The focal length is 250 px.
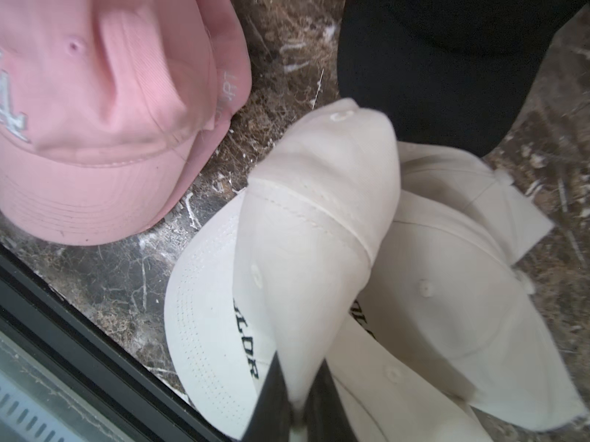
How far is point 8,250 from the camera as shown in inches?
9.56

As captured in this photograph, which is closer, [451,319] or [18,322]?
[451,319]

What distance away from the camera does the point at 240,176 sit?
9.12 inches

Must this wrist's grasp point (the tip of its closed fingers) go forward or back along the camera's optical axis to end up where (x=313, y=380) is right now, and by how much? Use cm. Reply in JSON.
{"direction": "back", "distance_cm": 2.3}

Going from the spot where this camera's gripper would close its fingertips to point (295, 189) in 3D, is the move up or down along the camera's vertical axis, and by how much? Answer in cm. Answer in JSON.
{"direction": "up", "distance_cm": 6.1}

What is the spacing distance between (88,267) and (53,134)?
0.537 ft

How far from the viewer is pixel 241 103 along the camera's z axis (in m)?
0.20

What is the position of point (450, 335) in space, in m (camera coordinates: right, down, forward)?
(0.084, 0.058, 0.133)

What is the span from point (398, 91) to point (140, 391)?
1.179 ft

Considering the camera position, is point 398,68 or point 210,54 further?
point 398,68

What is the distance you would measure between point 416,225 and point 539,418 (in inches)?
4.78

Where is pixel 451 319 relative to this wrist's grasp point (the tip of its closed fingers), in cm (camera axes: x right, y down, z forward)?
(8.2, 0.0, 3.7)

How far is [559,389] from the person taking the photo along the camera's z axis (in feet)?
0.45

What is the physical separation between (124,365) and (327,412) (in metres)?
0.27

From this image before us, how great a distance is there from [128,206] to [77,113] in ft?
0.28

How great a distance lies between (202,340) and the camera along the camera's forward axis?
17.4 centimetres

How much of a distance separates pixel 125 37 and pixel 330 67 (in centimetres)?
16.7

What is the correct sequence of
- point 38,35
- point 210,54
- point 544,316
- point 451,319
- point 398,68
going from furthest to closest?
point 544,316
point 398,68
point 210,54
point 451,319
point 38,35

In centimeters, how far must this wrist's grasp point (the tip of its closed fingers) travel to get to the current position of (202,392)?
12.9

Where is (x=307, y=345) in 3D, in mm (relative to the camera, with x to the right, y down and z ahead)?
(4, 38, 81)

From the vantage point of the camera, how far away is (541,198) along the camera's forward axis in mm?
231

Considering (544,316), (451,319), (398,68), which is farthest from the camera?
(544,316)

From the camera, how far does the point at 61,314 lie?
0.803 ft

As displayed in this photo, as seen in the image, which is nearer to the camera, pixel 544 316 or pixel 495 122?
pixel 495 122

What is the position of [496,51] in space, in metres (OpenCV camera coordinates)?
(0.157, -0.123, 0.190)

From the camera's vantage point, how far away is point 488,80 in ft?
0.67

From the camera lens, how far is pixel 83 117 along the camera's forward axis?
0.11 metres
